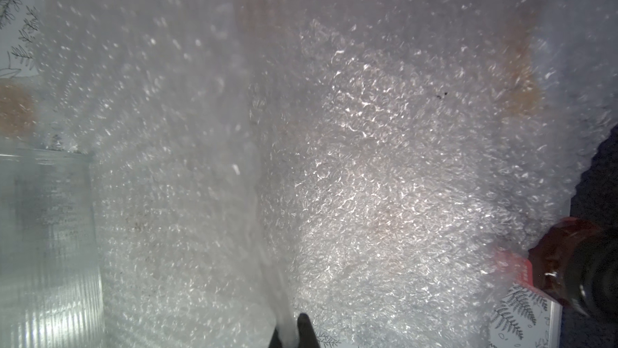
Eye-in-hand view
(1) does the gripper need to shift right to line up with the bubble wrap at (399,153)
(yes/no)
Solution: Yes
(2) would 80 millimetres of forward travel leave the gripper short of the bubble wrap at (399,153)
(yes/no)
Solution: Yes
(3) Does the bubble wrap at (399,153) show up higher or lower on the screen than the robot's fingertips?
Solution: Higher
